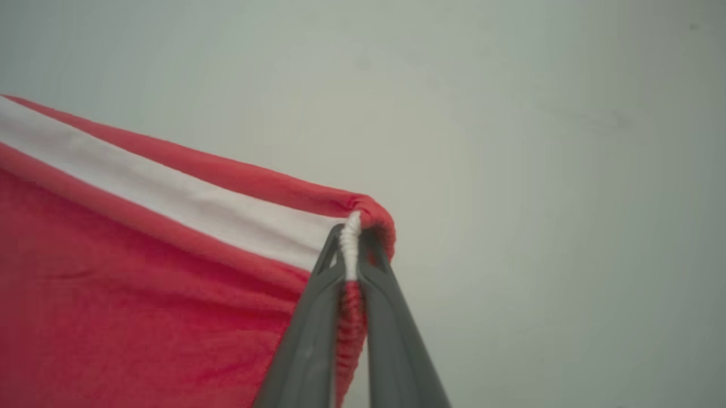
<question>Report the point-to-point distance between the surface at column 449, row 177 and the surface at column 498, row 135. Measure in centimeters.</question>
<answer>8.7</answer>
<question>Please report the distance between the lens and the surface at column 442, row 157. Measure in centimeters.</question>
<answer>40.3</answer>
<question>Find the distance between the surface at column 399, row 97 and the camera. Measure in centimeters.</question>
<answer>42.0</answer>
